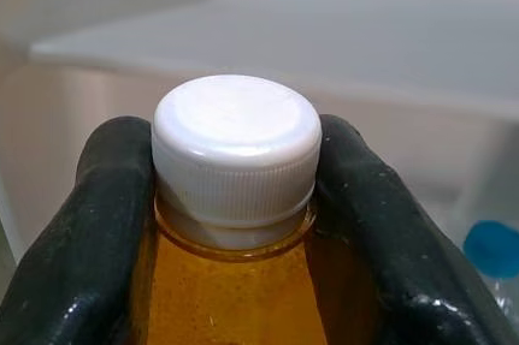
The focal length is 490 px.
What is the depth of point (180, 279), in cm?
8.1
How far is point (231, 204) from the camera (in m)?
0.073
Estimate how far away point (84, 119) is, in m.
0.245
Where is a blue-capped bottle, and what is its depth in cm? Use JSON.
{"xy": [497, 250], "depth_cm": 23.0}
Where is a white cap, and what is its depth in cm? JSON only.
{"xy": [237, 142], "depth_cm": 7.2}
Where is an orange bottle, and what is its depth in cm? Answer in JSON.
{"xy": [233, 340], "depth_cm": 8.7}
